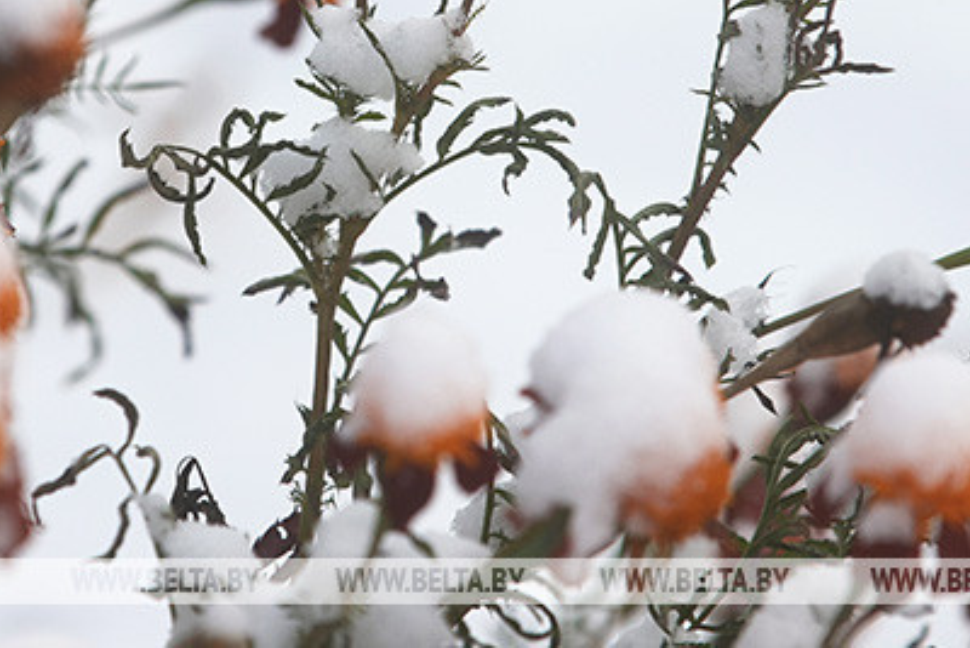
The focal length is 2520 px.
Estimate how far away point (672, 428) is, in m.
0.36
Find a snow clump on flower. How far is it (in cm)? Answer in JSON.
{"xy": [624, 425], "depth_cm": 35.9}
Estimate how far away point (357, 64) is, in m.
0.47
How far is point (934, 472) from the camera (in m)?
0.36
